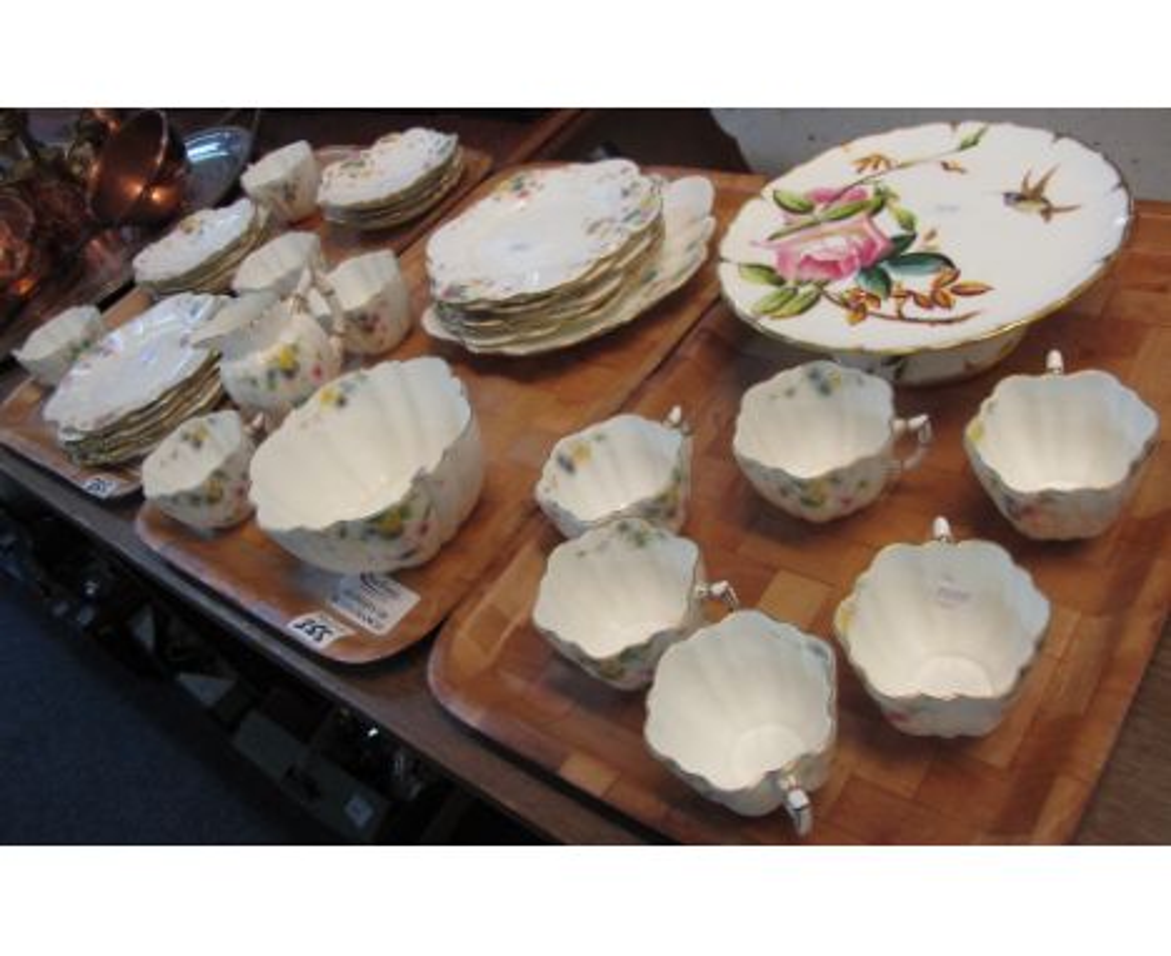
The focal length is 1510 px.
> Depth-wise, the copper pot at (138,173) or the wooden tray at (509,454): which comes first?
the wooden tray
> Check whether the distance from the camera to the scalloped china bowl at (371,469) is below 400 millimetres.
no
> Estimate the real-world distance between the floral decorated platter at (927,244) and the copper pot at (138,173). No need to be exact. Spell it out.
seven hundred twenty-nine millimetres
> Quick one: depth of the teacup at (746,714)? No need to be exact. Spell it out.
seven hundred five millimetres
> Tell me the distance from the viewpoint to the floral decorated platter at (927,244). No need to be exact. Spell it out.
eight hundred seventeen millimetres
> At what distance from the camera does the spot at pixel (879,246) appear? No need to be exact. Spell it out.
eight hundred twenty-seven millimetres
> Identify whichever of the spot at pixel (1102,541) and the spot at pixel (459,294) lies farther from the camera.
the spot at pixel (459,294)
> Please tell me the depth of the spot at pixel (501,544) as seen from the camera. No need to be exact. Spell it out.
eight hundred eight millimetres
